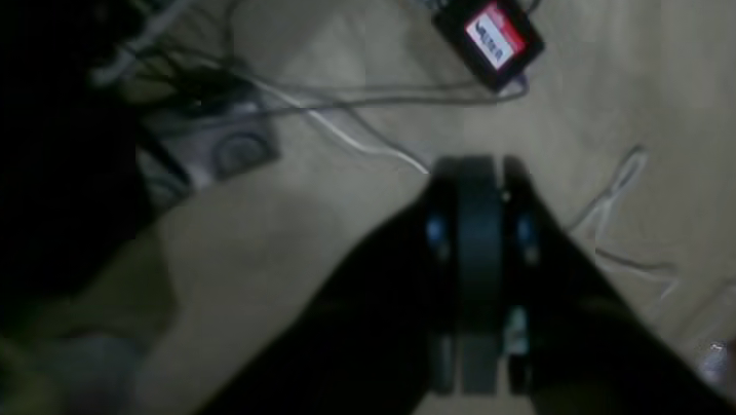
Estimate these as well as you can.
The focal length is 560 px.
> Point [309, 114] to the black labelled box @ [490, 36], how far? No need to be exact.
Roughly 248 millimetres.
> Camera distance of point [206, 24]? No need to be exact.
Point [206, 24] sits about 672 millimetres away.
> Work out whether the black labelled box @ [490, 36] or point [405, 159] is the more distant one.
Point [405, 159].
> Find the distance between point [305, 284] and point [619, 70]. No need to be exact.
About 577 millimetres apart.
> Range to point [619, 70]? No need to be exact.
It's roughly 808 millimetres from the lens.
